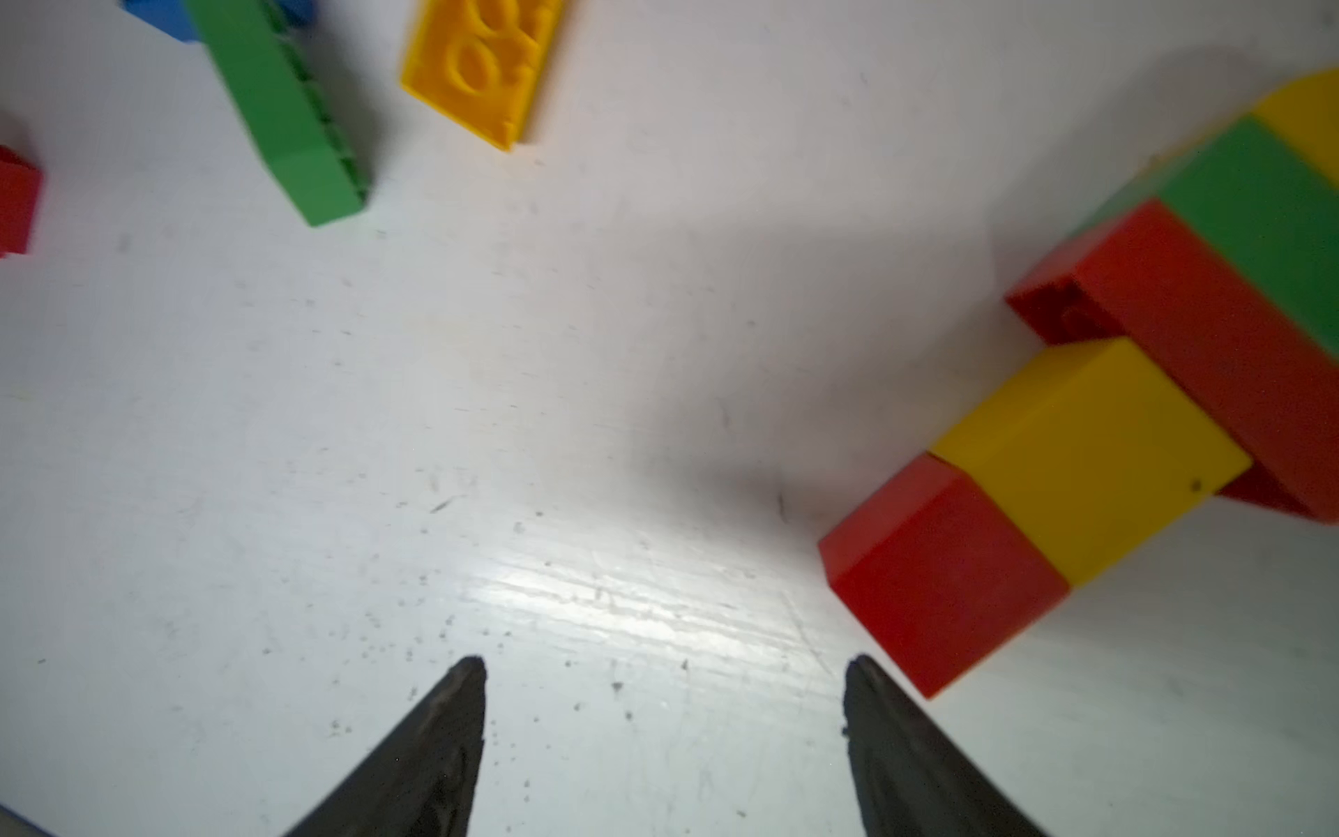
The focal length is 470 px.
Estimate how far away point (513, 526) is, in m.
0.166
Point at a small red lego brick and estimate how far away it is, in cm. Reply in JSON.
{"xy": [936, 570], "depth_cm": 10.3}
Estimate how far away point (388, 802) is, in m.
0.063
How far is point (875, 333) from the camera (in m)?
0.134
